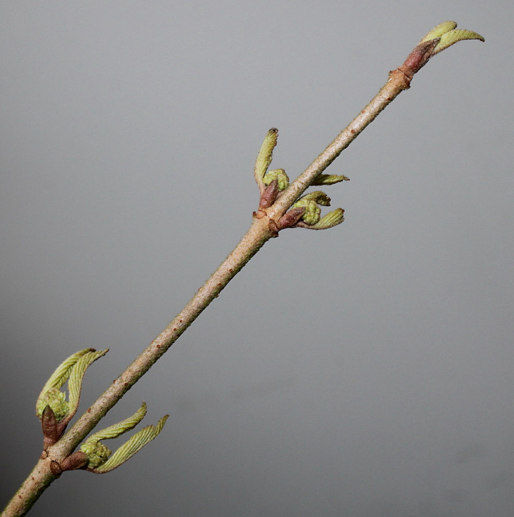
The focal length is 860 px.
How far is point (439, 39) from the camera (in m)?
0.144
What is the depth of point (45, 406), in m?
0.146
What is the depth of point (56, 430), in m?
0.148
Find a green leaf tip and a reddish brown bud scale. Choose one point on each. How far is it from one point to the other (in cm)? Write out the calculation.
Green leaf tip: pixel (123, 451), depth ≈ 14.7 cm
Reddish brown bud scale: pixel (418, 57), depth ≈ 14.4 cm
Difference across the image ≈ 8.3 cm
Depth difference = 14.7 − 14.4 = 0.3 cm
Total distance = √(difference across the image² + depth difference²) = √(8.3² + 0.3²) = 8.3 cm
